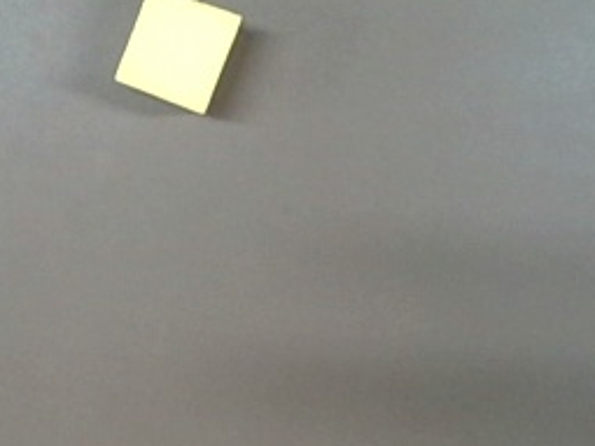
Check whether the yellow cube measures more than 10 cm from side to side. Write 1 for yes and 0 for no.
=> 0
